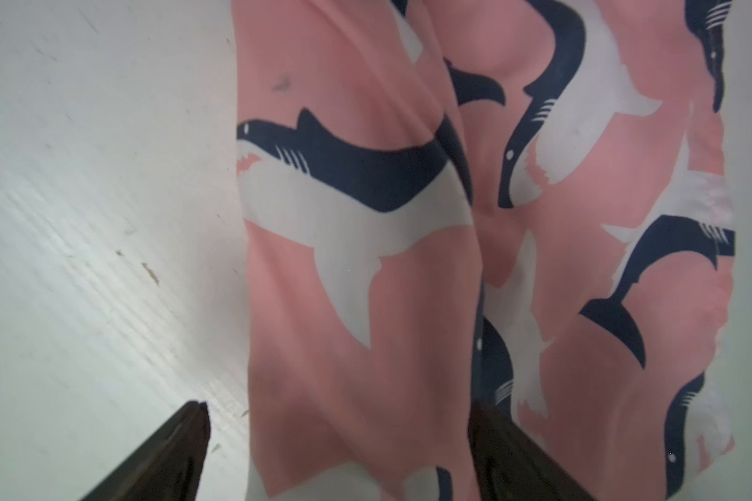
Input: Which way is the cloth near [523, 195] from the gripper, left or right?
Output: Pretty sure it's right.
Input: Estimate how much forward motion is left before the fingertips draw level with the cloth near [523, 195]. Give it in cm.
Output: About 9.0 cm along the axis.
Input: In the picture from the camera on the wrist, what's the up/down difference between the cloth near [523, 195] and the gripper's direction line, in cm?
Output: 3.7 cm up in the wrist view.
